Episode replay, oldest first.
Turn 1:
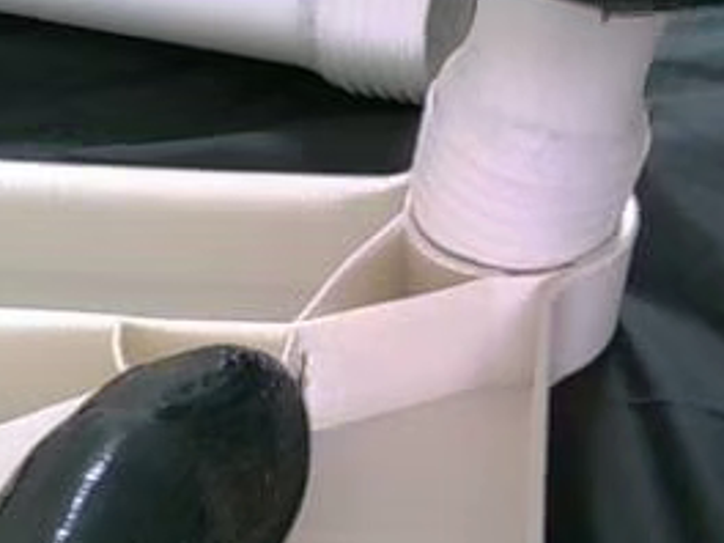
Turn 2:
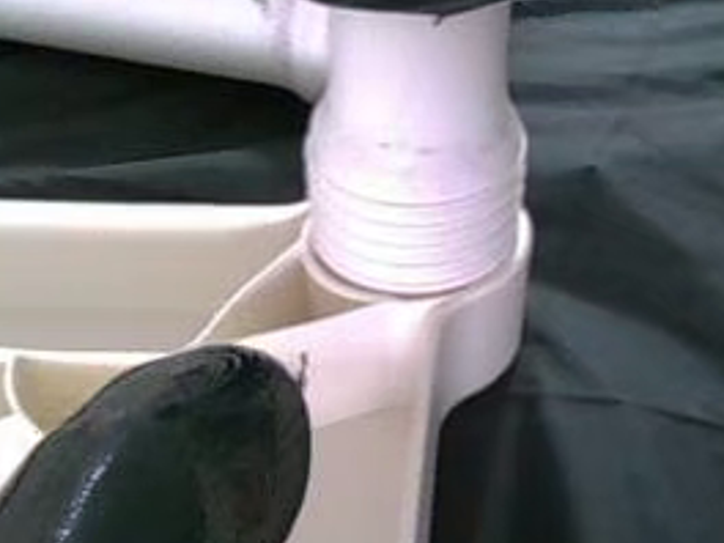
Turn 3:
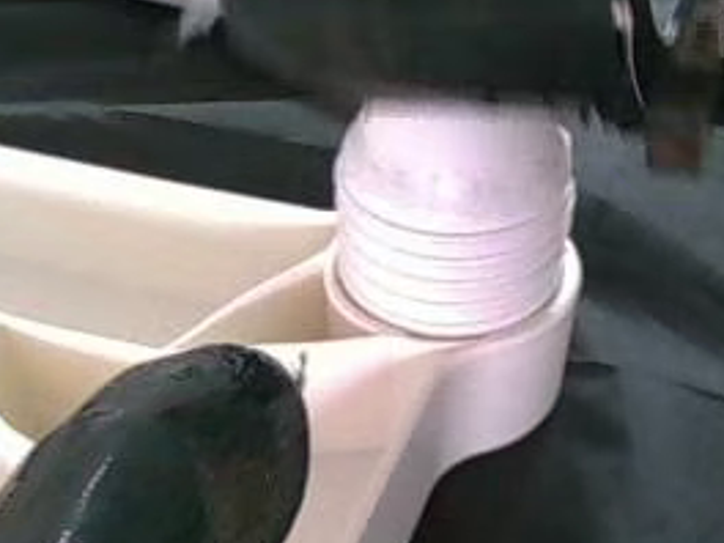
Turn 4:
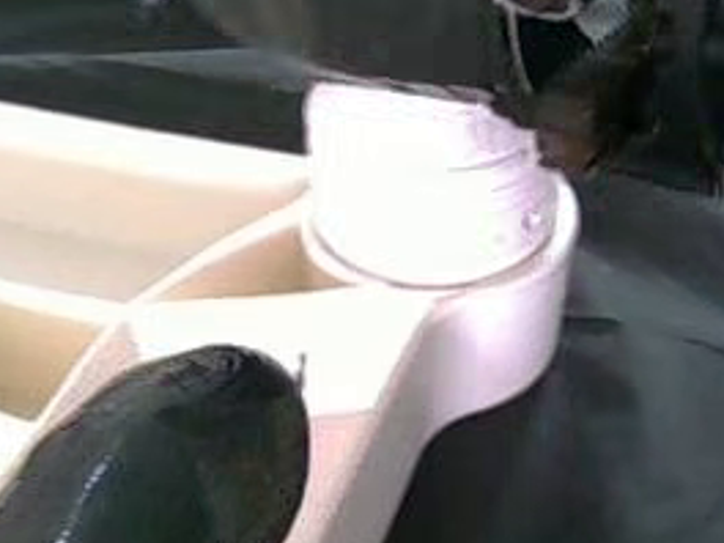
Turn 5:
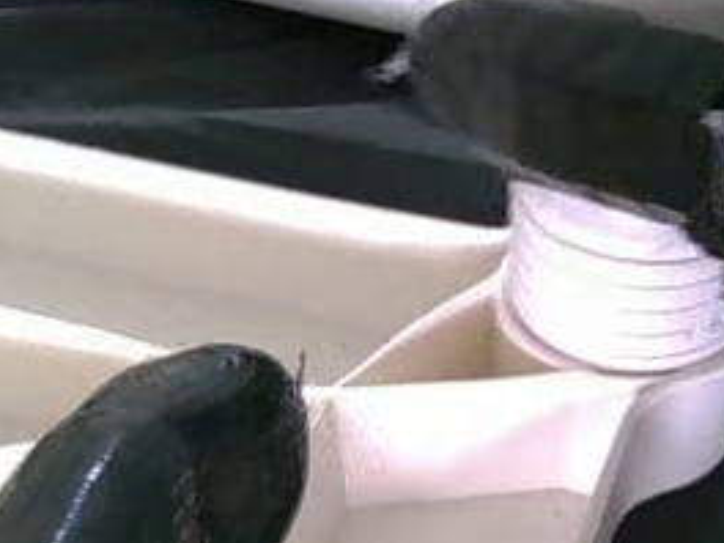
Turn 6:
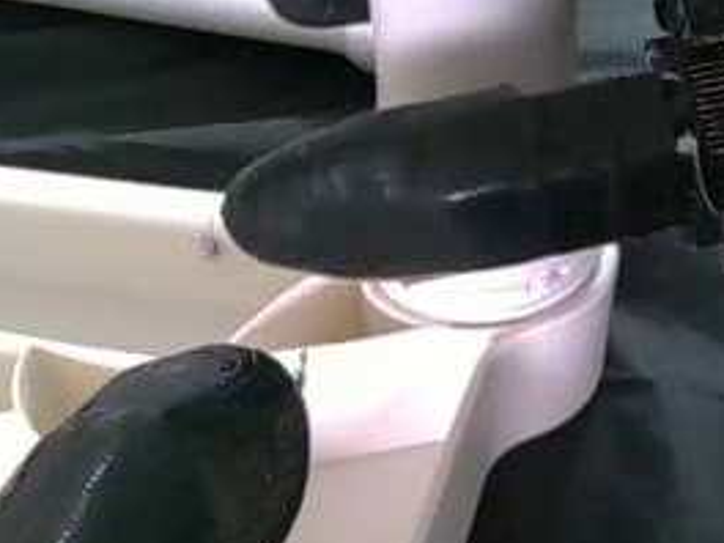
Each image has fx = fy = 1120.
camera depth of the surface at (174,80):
41.2 cm
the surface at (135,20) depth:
44.1 cm
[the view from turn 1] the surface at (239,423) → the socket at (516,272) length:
18.3 cm
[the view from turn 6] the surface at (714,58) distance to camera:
16.1 cm
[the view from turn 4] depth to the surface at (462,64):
15.2 cm
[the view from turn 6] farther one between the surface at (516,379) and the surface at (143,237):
the surface at (143,237)
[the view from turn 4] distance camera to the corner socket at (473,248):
25.1 cm
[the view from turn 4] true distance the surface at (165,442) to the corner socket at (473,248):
17.5 cm
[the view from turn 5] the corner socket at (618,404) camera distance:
21.9 cm
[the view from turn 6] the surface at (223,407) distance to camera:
8.7 cm
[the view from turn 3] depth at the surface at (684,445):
28.0 cm
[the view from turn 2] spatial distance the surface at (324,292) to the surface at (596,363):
8.8 cm
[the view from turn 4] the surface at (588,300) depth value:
31.0 cm
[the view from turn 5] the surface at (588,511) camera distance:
22.3 cm
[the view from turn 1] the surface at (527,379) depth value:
26.9 cm
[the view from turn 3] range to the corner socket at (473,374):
25.6 cm
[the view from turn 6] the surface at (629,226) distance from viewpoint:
16.6 cm
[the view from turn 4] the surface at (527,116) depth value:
15.0 cm
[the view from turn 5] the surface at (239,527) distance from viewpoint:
8.9 cm
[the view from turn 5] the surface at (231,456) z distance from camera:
8.7 cm
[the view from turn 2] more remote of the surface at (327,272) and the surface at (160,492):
the surface at (327,272)
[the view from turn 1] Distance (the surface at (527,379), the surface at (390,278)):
4.3 cm
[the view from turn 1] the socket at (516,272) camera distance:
26.1 cm
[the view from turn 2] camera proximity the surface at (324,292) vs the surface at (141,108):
the surface at (324,292)
